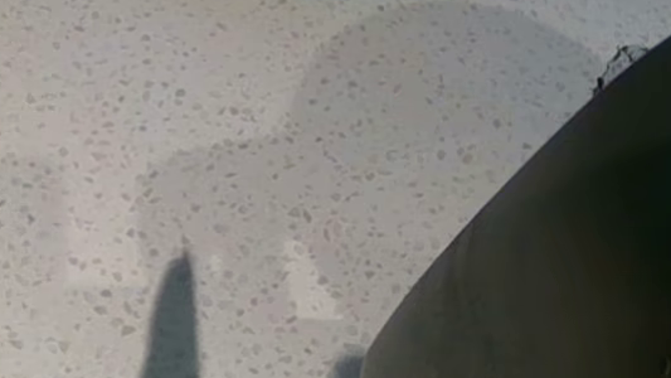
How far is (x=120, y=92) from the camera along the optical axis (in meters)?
0.325

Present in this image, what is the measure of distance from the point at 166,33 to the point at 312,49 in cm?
6.3

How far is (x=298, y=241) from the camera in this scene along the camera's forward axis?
1.014 ft

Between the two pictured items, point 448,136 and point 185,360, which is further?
point 448,136

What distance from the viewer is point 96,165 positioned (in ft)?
1.012

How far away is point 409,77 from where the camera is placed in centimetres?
35.1

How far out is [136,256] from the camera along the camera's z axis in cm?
29.5

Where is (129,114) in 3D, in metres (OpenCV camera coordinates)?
(-0.084, -0.030, 0.322)

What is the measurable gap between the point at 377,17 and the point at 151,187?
129 mm

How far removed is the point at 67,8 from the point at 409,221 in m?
0.171

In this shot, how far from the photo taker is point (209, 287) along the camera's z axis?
0.966 feet

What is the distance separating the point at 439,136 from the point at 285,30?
0.081 metres

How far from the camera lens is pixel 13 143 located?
30.7 centimetres

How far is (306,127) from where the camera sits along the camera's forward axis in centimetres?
33.2

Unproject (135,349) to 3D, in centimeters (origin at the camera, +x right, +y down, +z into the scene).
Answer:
(-6.9, 5.5, 27.9)

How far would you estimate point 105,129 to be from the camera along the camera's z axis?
1.039 ft

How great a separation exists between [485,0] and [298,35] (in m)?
0.088

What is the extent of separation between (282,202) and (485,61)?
11.2cm

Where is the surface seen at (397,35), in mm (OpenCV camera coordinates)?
(26, -67, 360)
